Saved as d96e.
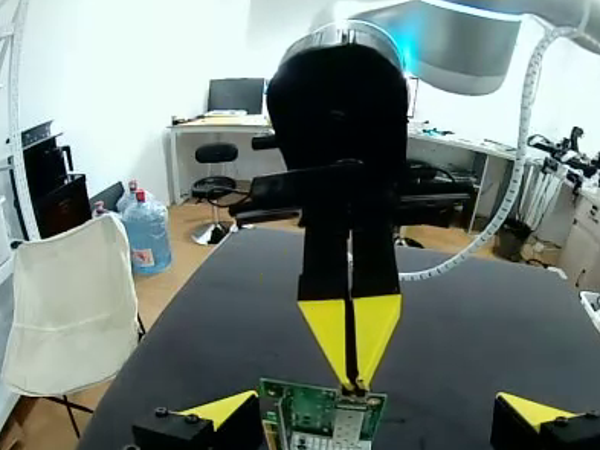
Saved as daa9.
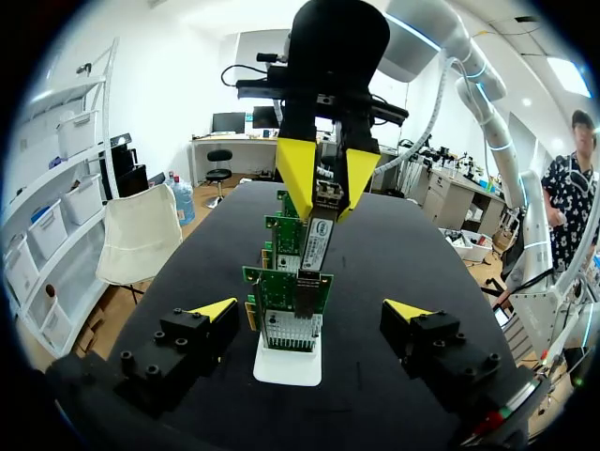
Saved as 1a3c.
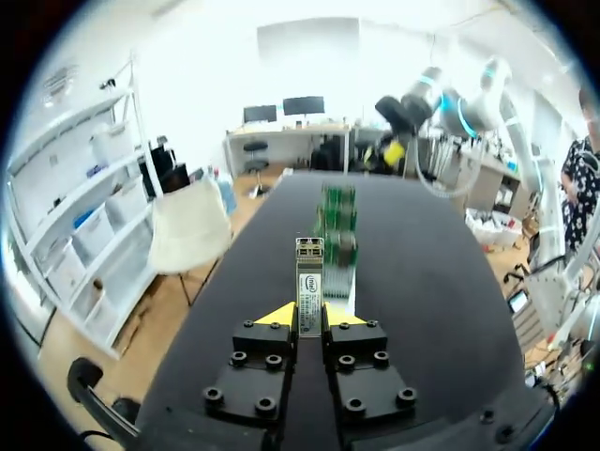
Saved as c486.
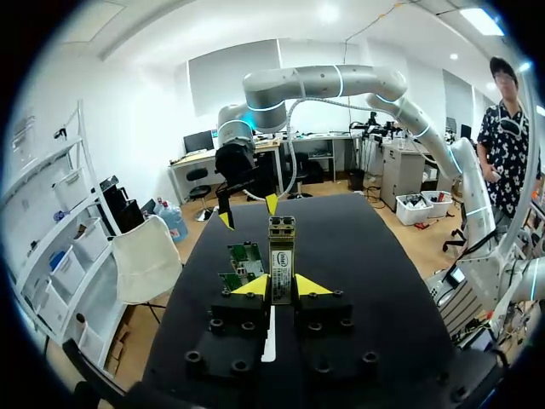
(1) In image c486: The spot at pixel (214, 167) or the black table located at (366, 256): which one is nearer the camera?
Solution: The black table located at (366, 256).
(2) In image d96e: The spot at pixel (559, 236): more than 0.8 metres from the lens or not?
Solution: Yes.
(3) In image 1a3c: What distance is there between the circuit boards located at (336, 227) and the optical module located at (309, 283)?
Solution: 0.21 metres.
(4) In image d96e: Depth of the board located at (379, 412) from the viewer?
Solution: 0.14 metres.
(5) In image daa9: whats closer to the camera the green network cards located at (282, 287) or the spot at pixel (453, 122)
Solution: The green network cards located at (282, 287).
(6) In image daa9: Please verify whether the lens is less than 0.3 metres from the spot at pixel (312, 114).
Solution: Yes.
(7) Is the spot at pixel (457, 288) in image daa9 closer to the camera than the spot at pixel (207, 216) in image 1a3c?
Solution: Yes.
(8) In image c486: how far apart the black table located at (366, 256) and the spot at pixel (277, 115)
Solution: 0.45 metres.
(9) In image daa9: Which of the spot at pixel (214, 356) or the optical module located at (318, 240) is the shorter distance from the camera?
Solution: The spot at pixel (214, 356).
